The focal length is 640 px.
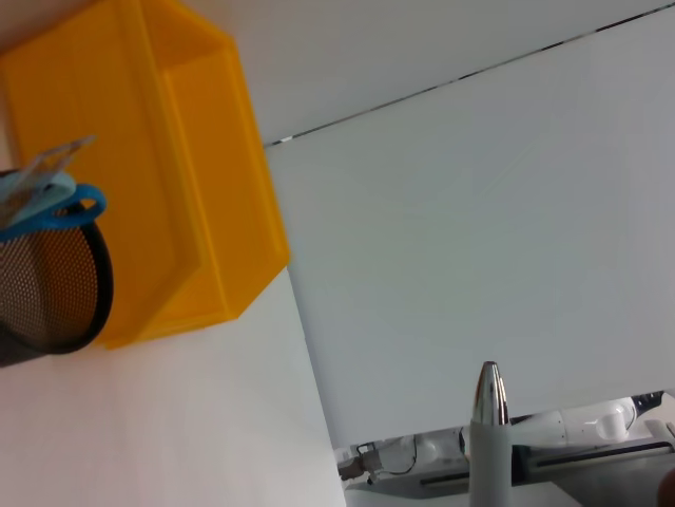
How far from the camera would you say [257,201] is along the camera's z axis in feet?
1.652

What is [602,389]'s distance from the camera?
728 millimetres

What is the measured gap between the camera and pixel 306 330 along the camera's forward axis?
836 millimetres

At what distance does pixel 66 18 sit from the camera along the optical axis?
41.4 centimetres

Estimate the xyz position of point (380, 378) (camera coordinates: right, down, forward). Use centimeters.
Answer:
(6.3, 15.4, 80.7)

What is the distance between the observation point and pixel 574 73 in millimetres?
727

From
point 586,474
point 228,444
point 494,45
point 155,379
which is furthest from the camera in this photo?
point 586,474

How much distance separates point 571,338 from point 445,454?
1.210 m

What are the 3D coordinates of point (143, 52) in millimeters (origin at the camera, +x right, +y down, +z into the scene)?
(-110, -121, 384)

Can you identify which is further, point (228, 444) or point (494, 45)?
point (494, 45)

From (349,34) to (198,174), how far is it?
180 mm

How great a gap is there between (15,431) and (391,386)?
0.508m

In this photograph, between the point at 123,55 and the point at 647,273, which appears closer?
the point at 123,55

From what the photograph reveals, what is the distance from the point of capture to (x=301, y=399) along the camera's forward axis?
29.67 inches

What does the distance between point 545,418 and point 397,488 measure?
54.3 cm

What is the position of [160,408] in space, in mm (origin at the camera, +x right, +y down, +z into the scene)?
(-131, 118, 501)

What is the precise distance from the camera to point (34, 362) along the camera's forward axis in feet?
1.300

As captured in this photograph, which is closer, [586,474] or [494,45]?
[494,45]

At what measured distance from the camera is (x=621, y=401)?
70.83 inches

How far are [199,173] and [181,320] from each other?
126 millimetres

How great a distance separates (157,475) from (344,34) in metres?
0.387

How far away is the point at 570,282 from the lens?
73.4cm

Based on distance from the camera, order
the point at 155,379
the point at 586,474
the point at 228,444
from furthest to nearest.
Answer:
the point at 586,474 → the point at 228,444 → the point at 155,379
